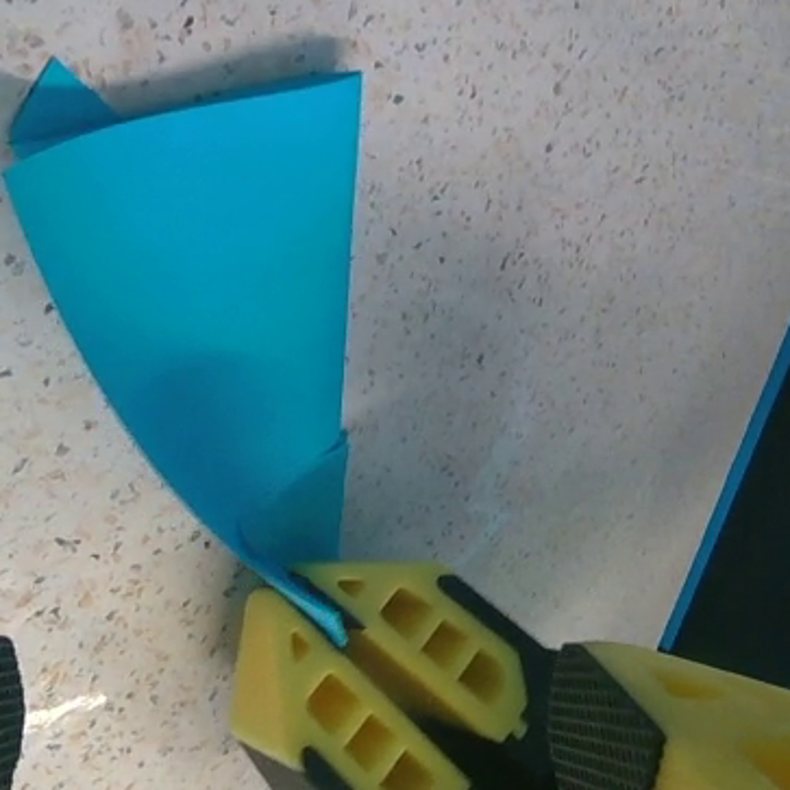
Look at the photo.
Is the paper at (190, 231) at a distance of less than 4.7cm from the tips of the gripper fingers?
A: No
B: Yes
Answer:
A
